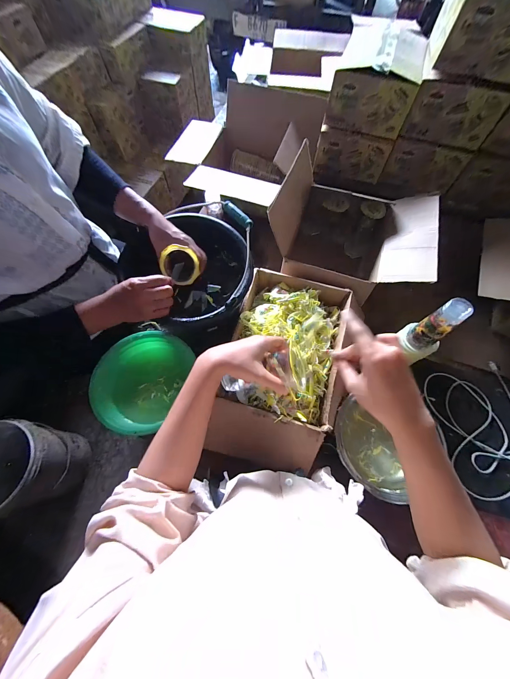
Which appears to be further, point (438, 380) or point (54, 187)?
point (438, 380)

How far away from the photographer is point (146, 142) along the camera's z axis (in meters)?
1.492

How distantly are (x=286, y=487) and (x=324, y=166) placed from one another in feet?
3.336

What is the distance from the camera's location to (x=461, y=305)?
1.420 feet

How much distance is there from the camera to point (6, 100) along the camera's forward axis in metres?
0.341

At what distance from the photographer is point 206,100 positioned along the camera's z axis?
1701 mm

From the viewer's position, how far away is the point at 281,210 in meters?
0.588

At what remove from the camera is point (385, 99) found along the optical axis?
71.8 centimetres

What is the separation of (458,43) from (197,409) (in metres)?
1.049

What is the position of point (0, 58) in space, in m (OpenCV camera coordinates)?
(-0.380, -0.421, 0.369)

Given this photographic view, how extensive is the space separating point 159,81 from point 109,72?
0.806ft

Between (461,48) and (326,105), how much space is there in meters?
0.331

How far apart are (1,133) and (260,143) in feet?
2.449

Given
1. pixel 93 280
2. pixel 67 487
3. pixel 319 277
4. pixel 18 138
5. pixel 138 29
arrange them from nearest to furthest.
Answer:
1. pixel 18 138
2. pixel 93 280
3. pixel 319 277
4. pixel 67 487
5. pixel 138 29

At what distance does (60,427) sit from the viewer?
104.0 cm

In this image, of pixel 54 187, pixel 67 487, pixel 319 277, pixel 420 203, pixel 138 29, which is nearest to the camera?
pixel 54 187

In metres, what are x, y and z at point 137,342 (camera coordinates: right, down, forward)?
(-0.285, 0.008, 0.598)

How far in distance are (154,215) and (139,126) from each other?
144.0cm

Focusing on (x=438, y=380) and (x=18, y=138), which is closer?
(x=18, y=138)

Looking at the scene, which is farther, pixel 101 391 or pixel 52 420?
pixel 52 420

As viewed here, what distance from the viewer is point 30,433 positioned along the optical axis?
866 mm

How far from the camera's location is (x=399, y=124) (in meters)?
0.755

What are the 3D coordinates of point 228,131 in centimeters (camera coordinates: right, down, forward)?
(-9.0, -72.1, 85.4)
